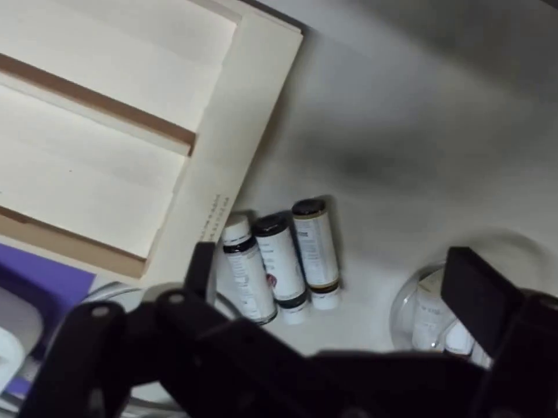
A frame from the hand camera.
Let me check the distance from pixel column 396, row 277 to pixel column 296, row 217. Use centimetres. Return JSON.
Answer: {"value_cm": 10.3}
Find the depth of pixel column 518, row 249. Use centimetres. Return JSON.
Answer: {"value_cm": 34.8}
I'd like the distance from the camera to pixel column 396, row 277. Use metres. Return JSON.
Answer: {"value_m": 0.336}
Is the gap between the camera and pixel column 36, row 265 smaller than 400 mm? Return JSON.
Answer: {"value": true}
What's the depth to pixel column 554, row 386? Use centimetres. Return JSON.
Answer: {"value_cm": 8.2}
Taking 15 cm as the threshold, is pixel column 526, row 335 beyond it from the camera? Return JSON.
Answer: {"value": false}
